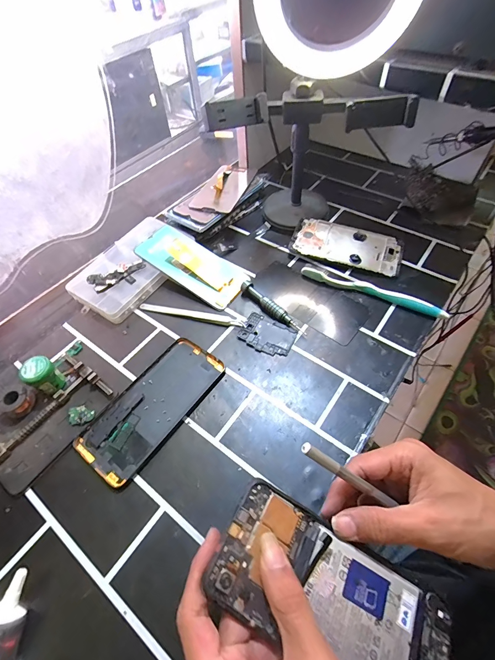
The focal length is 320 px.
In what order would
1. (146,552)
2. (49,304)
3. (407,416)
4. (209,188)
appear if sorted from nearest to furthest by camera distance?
(146,552)
(49,304)
(209,188)
(407,416)

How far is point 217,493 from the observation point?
30.1 centimetres

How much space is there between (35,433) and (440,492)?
0.368 metres

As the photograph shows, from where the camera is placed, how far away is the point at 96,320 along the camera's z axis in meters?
0.428

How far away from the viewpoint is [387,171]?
58.7 cm

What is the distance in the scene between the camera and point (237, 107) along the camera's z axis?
0.386m

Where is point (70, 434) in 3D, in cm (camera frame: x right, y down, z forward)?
(-18.3, 10.8, 33.5)

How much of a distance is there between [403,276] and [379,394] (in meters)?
0.189

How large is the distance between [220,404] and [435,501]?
0.210 m

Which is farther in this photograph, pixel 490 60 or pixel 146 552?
pixel 490 60

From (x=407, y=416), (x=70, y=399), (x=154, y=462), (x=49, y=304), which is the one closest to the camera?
(x=154, y=462)

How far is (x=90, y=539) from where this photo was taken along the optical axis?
284mm

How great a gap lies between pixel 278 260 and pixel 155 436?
291 millimetres

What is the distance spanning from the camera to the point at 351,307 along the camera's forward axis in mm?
424

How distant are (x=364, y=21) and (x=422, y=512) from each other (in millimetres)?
457

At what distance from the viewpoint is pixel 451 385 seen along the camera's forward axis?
3.950 ft

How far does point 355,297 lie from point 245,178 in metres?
0.327

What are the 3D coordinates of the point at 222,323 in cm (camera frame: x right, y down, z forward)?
(-3.1, -0.8, 41.3)

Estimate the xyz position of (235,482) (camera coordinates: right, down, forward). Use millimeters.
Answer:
(-12, 143, 305)

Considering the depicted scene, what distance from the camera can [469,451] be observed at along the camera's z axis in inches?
41.74

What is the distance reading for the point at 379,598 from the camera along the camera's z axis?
0.685 ft

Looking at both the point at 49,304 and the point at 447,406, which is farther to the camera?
the point at 447,406

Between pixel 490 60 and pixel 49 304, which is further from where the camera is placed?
pixel 49 304
